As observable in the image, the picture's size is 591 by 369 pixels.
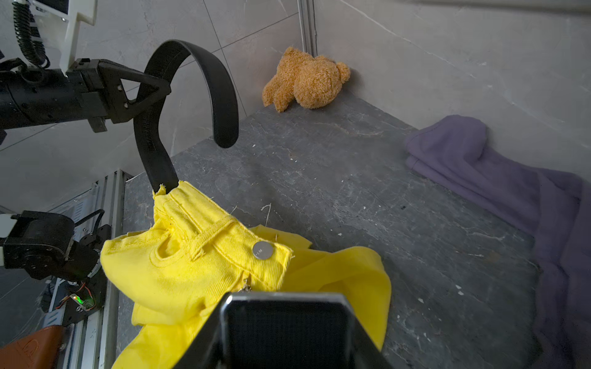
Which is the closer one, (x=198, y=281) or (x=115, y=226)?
(x=198, y=281)

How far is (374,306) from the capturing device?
269 mm

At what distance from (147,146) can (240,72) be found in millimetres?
458

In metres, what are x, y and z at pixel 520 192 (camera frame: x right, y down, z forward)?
(0.349, 0.011, 0.307)

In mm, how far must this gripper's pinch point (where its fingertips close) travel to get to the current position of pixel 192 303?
161

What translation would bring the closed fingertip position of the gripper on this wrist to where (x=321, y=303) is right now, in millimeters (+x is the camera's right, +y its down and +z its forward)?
(9, -20, -38)

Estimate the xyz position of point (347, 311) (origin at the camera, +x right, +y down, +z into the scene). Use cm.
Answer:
(1.8, 3.4, 6.0)

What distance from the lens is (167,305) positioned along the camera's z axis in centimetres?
21.6

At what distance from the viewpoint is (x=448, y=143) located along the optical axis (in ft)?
1.224

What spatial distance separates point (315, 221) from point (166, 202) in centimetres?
24.8

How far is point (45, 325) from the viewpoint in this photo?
38.3 centimetres

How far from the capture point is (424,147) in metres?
0.395

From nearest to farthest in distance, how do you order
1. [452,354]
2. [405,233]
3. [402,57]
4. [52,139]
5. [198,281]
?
1. [198,281]
2. [452,354]
3. [405,233]
4. [402,57]
5. [52,139]

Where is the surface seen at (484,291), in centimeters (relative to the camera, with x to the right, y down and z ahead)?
(26.4, 13.0, 27.2)

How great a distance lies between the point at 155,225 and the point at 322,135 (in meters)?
0.410

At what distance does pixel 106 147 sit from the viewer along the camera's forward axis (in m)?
0.610

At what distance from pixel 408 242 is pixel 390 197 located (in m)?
0.084

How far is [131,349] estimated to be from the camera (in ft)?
0.842

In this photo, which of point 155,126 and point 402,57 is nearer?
point 155,126

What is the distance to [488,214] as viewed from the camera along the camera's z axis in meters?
0.326

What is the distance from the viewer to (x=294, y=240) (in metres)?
0.363

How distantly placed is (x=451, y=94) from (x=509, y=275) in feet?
0.976

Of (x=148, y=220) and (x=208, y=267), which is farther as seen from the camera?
(x=148, y=220)

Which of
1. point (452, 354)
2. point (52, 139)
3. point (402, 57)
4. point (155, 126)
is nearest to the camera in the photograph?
point (452, 354)

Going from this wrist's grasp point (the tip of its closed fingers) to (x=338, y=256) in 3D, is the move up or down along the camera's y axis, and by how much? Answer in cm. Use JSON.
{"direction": "down", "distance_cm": 4.1}

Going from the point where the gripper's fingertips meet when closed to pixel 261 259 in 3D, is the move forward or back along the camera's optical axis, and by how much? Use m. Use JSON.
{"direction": "forward", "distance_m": 0.099}

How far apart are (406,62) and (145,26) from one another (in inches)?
24.08
